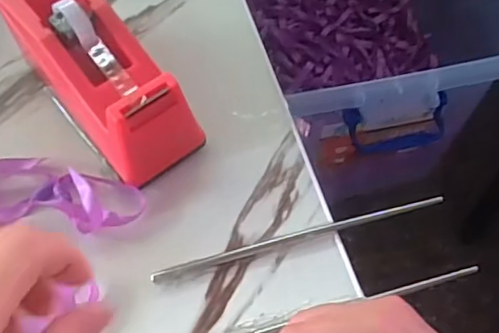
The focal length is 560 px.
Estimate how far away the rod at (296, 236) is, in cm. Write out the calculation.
Edge pixels: (150, 279), (439, 197)
Physical size ≈ 18.2 cm
Size in pixels = √((439 - 150)² + (279 - 197)²) = 300 px
Distance = focal length × physical size / size in pixels = 560 × 18.2 / 300 = 34.0 cm
